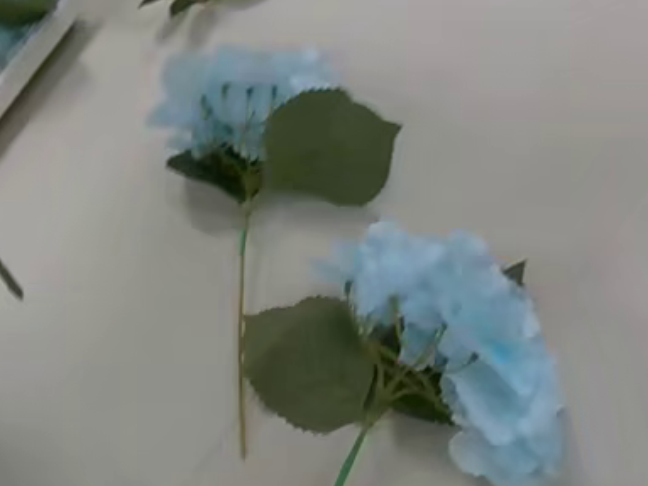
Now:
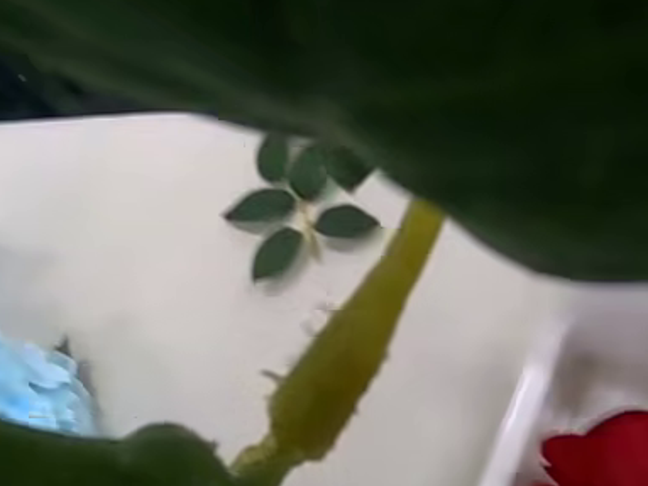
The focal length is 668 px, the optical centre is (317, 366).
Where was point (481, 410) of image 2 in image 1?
out of view
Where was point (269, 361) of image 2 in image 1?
out of view
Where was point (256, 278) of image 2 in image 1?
out of view
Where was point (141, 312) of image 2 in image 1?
[624, 260]
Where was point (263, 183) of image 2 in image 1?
out of view
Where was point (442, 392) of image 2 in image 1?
out of view
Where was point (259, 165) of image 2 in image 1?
out of view
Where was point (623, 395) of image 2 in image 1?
out of view
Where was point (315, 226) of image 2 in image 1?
out of view
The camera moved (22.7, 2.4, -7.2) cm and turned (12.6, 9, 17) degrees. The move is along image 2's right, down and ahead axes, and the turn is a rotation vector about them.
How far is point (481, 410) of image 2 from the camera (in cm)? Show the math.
Same point in image 1: out of view, so can't triangulate
Depth: about 34.1 cm
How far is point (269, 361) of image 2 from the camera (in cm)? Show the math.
Same point in image 1: out of view, so can't triangulate
Depth: about 41.1 cm
